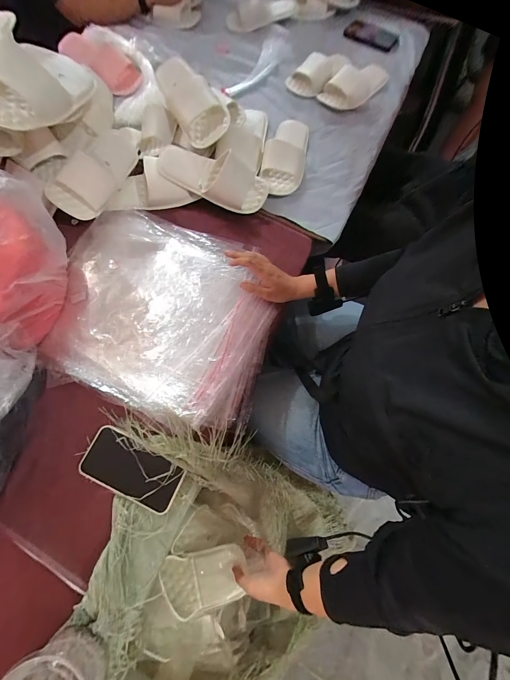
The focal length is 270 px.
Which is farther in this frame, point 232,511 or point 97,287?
point 232,511

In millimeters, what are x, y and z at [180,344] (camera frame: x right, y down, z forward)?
(-137, 8, 495)

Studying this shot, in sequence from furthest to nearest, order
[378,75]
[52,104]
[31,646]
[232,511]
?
[378,75], [232,511], [52,104], [31,646]

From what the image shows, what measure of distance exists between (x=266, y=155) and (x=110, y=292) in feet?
1.508

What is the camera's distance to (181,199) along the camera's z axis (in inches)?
23.91

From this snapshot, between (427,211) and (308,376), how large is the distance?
1.935ft

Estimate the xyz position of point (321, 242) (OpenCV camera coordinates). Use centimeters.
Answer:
(15.2, -22.3, 61.7)

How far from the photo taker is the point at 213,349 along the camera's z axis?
0.493m

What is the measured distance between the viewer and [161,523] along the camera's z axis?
1.363ft

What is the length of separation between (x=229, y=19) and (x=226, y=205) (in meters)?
0.597

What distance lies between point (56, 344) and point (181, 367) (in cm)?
24.4

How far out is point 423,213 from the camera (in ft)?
2.477

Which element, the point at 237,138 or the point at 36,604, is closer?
the point at 36,604

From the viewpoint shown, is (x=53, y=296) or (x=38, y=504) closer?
(x=38, y=504)

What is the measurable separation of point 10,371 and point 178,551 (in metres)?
0.468

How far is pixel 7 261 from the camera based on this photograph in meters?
0.382

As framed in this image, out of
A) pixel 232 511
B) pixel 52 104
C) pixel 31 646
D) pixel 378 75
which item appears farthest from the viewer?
pixel 378 75

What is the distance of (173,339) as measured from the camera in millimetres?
496

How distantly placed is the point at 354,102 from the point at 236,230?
507 mm

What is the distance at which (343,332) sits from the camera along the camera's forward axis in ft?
1.925

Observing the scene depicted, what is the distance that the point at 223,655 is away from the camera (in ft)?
1.639

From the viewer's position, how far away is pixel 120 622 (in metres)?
0.368

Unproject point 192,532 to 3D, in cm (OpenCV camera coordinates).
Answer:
(-13.7, 42.0, 59.0)
